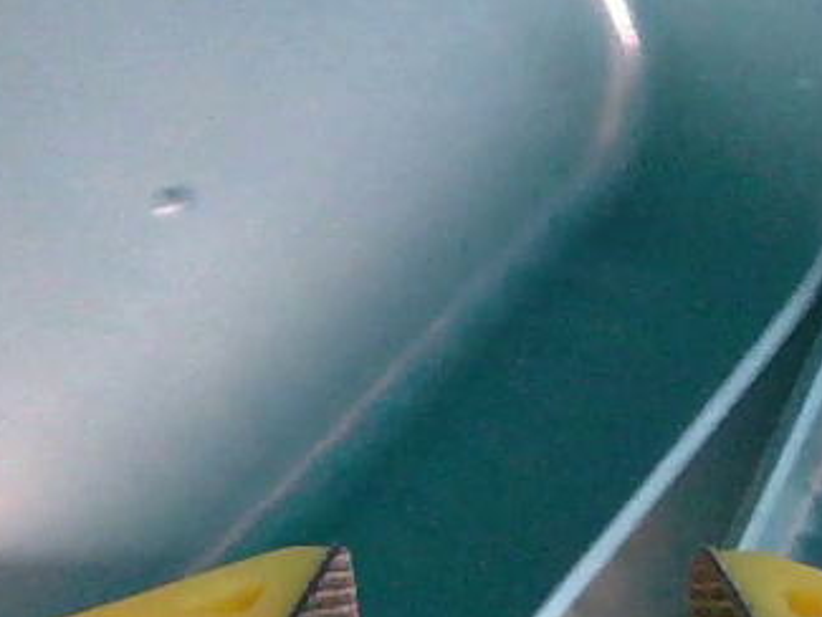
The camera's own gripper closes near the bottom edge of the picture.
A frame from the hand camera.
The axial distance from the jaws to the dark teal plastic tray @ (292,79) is 0.117 meters.
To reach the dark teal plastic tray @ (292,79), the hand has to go left.
